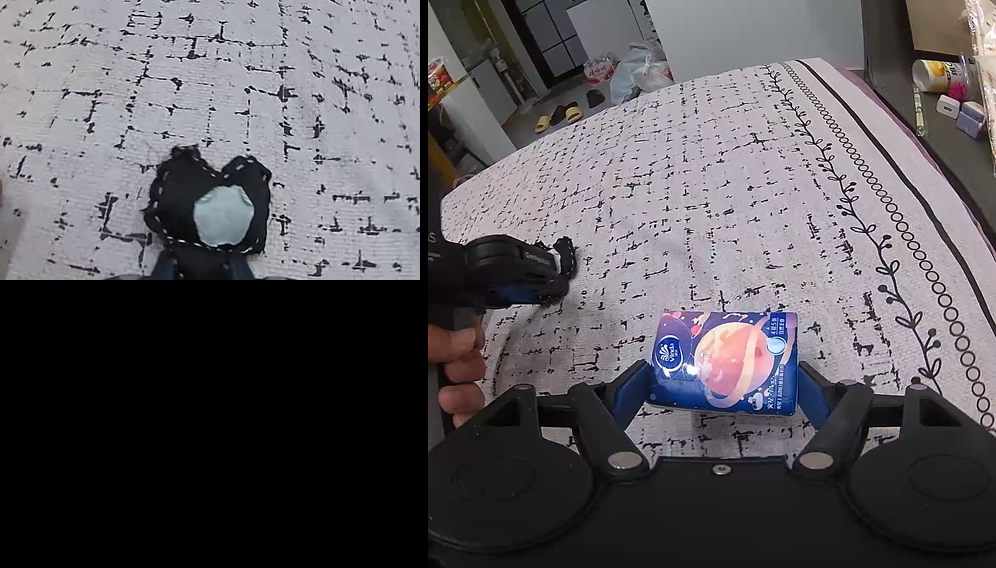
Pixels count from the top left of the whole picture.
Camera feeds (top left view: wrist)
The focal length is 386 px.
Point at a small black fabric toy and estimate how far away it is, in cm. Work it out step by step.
Location: (209, 208)
Endpoints: (145, 218), (265, 241)
Size in the image = √((265 − 145)² + (241 − 218)²) = 122 px
Physical size ≈ 5.3 cm
Depth = focal length × physical size / size in the image = 386 × 5.3 / 122 = 16.8 cm
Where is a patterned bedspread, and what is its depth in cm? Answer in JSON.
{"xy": [260, 43], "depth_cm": 24.1}
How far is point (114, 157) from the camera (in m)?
0.188
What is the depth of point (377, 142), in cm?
20.9
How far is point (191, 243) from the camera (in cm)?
15.4
